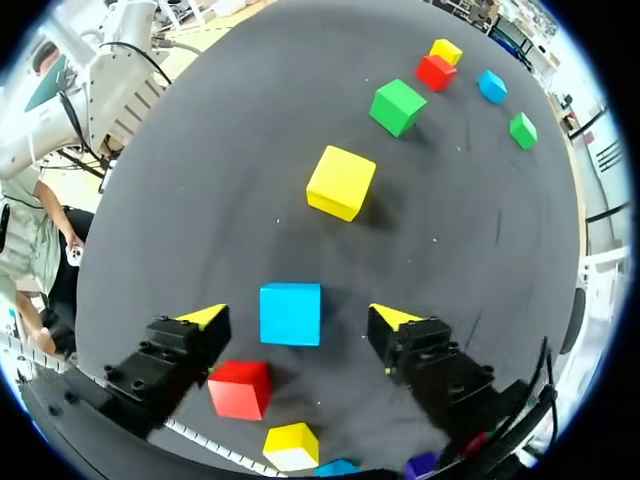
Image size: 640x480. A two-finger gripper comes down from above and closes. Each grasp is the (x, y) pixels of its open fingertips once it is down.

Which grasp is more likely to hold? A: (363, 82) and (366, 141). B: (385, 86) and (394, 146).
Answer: B

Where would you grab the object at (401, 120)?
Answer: [[370, 92], [416, 141]]

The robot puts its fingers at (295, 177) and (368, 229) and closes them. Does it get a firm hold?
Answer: Yes

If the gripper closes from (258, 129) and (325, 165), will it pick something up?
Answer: No

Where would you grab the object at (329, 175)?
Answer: [[301, 175], [377, 207]]

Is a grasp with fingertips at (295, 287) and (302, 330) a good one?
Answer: No

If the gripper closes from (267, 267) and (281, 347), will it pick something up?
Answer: Yes

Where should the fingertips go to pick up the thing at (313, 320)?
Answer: [[252, 307], [339, 309]]

